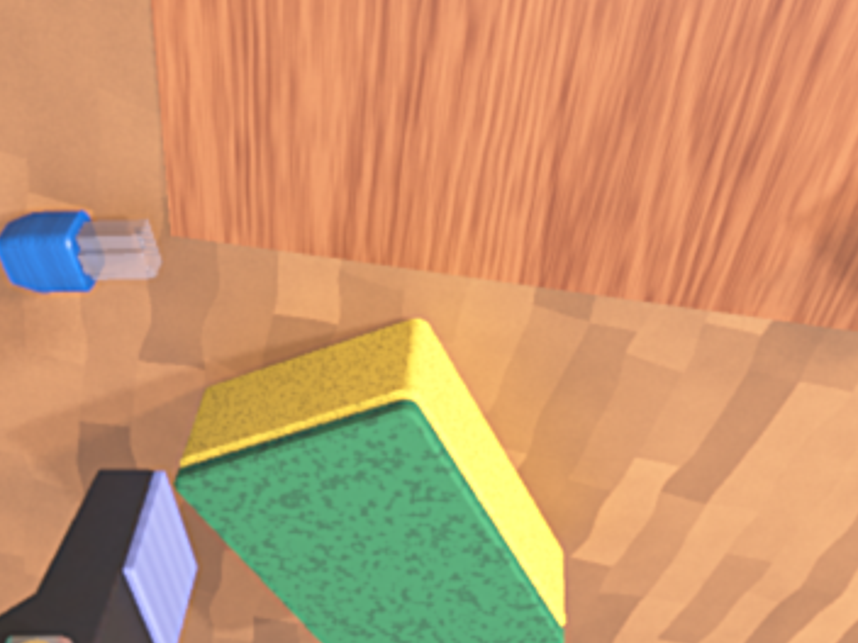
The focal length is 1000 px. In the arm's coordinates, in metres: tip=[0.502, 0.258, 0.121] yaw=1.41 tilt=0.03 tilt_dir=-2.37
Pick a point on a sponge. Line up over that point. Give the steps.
Sponge: at (379, 507)
Where the gripper would land: (546, 127)
Gap right in the picture: about -0.039 m
Gap up in the picture: about -0.084 m
Picture right, in the arm's axes = (cos(yaw), sin(yaw)) = (cos(1.41), sin(1.41)) = (0.160, 0.987)
Picture up, in the arm's axes = (-sin(yaw), cos(yaw)) = (-0.987, 0.160)
Move = gap right * picture right + gap up * picture up = -0.039 * (0.160, 0.987) + (-0.084) * (-0.987, 0.160) = (0.077, -0.052) m
New position = tip + move = (0.502, 0.258) + (0.077, -0.052) = (0.579, 0.206) m
Distance to move = sqrt(0.077^2 + (-0.052)^2) = 0.093 m
Already lined up (within 0.02 m)? 0.093 >= 0.02, so no
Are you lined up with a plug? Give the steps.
Plug: at (74, 252)
Where the gripper would land: (546, 127)
Gap right in the picture: about -0.105 m
Gap up in the picture: about -0.026 m
Picture right, in the arm's axes = (cos(yaw), sin(yaw)) = (cos(1.41), sin(1.41)) = (0.160, 0.987)
Picture up, in the arm's axes = (-sin(yaw), cos(yaw)) = (-0.987, 0.160)
Move = gap right * picture right + gap up * picture up = -0.105 * (0.160, 0.987) + (-0.026) * (-0.987, 0.160) = (0.009, -0.108) m
New position = tip + move = (0.502, 0.258) + (0.009, -0.108) = (0.511, 0.150) m
Distance to move = sqrt(0.009^2 + (-0.108)^2) = 0.108 m
Lined up (within 0.02 m)? 0.108 >= 0.02, so no
